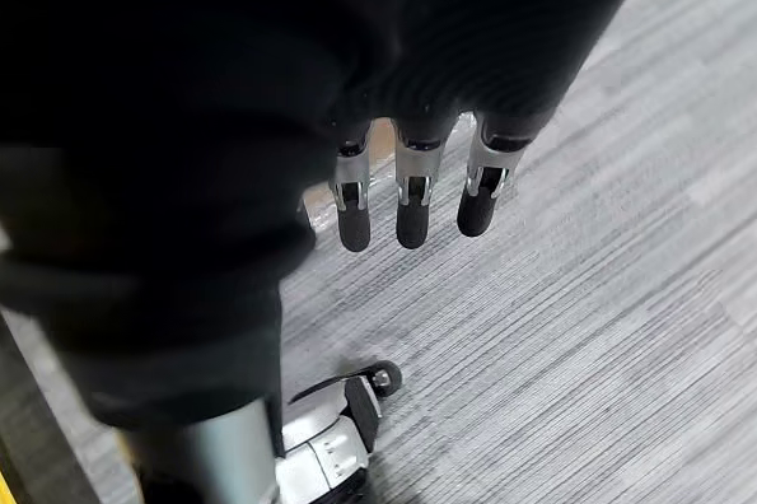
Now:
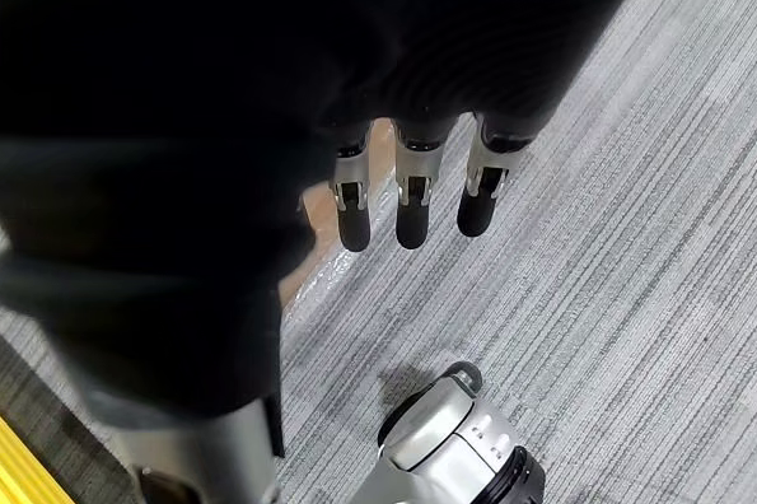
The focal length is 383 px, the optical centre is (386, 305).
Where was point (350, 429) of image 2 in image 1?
hidden
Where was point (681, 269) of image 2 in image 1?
[609, 341]
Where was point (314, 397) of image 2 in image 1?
hidden
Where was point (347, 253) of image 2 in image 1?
[316, 225]
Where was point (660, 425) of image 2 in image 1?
[542, 473]
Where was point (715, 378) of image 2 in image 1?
[604, 446]
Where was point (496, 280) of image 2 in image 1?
[445, 297]
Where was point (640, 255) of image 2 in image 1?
[578, 316]
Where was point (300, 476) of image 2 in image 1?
hidden
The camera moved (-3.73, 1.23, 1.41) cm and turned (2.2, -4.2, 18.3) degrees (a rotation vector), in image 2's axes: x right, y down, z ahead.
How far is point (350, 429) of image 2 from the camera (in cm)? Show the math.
Same point in image 1: hidden, so can't triangulate
Depth: about 57.7 cm
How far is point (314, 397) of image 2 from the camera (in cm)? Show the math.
Same point in image 1: hidden, so can't triangulate
Depth: about 59.0 cm
